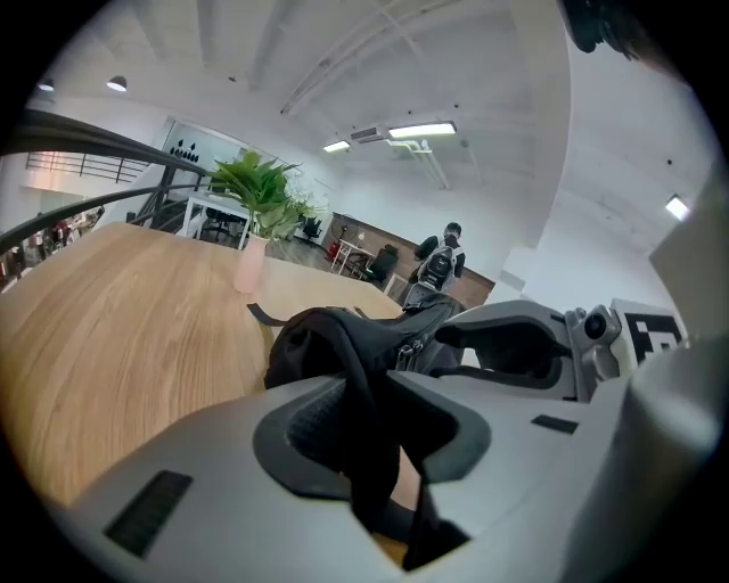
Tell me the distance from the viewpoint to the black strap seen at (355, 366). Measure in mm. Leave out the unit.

95

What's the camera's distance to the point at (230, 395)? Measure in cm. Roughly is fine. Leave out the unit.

15

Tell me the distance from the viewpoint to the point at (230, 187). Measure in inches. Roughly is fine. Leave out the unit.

9

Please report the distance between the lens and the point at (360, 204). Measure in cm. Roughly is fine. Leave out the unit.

448

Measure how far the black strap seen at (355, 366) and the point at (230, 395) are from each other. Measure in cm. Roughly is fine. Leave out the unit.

17

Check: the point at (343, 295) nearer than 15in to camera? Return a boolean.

False

